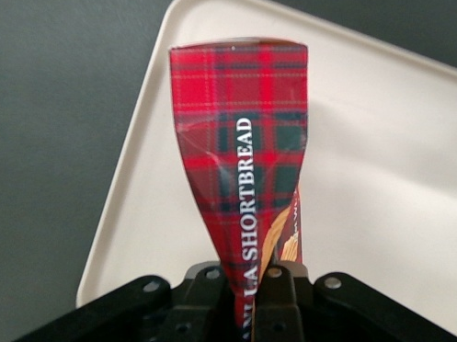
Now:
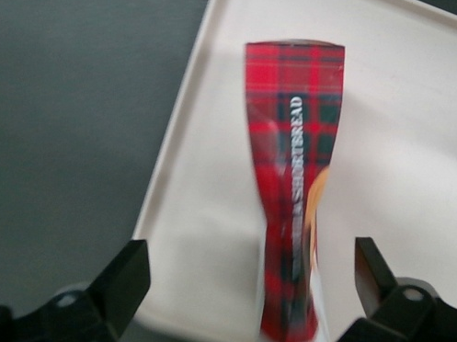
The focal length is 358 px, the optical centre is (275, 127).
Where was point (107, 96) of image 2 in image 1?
[63, 124]
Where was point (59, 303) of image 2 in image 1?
on the gripper
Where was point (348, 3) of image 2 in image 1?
[288, 33]
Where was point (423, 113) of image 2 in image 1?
[360, 132]
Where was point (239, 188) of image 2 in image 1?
[191, 207]
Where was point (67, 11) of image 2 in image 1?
[23, 44]
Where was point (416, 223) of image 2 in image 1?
[358, 235]
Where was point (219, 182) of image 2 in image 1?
[172, 202]
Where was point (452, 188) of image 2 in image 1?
[390, 200]
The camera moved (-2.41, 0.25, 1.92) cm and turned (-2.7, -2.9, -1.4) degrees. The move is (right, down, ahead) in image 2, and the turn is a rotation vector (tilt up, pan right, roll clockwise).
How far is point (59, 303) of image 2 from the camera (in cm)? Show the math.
Same point in image 1: it moves with the camera, so can't triangulate
Depth by eye ≈ 10.2 cm
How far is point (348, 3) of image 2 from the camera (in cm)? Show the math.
Same point in image 1: (288, 33)
Lens distortion: small
Without the rotation = (288, 33) rotated by (2.7, 2.9, 1.4) degrees = (309, 15)
Parallax in x = 309 - 348 = -39 px
Pixels from centre = 309 - 275 = 34 px
Depth = (focal length × move right - pixels from centre × move ahead) / parallax = (358 × (-2.41) - 34 × 1.92) / (-39) = (-862.78 - 65.28) / (-39) = -928.06 / (-39) = 23.8 cm
